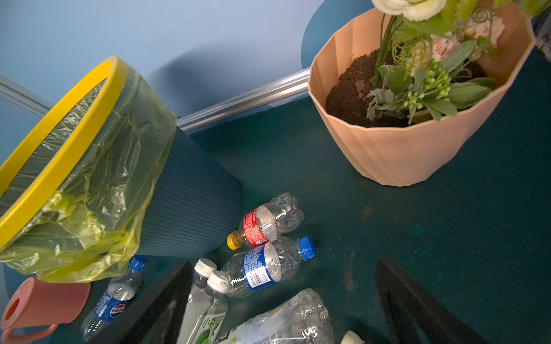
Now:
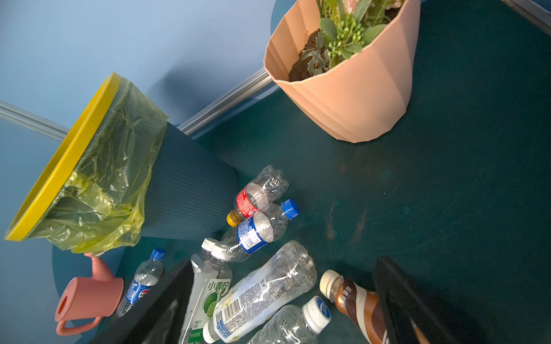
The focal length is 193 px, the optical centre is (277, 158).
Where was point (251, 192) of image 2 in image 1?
[262, 218]
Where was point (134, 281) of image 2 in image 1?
[107, 294]
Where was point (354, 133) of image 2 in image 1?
[390, 179]
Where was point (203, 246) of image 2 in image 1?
[197, 269]
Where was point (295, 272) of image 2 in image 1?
[315, 333]
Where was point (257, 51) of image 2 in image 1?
[283, 58]
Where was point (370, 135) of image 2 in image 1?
[405, 182]
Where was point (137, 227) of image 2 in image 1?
[129, 256]
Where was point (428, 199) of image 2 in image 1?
[466, 270]
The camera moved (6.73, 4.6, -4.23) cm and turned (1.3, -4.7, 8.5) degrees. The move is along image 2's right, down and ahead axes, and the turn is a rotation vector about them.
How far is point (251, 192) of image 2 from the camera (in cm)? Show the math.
Same point in image 1: (262, 218)
Lens distortion: small
Corrected for the turn = (262, 218) rotated by (-1.3, 4.7, -8.5) degrees = (287, 223)
Parallax in x = 287 - 251 = 36 px
Pixels from centre = 287 - 277 = 10 px
Depth = (focal length × move right - pixels from centre × move ahead) / parallax = (193 × 6.73 - 10 × (-4.23)) / 36 = (1298.89 - (-42.3)) / 36 = 1341.19 / 36 = 37.3 cm
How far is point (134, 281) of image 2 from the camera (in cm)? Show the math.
Same point in image 1: (107, 294)
Lens distortion: small, but non-square pixels can throw off triangulation
Estimated depth ≈ 47.5 cm
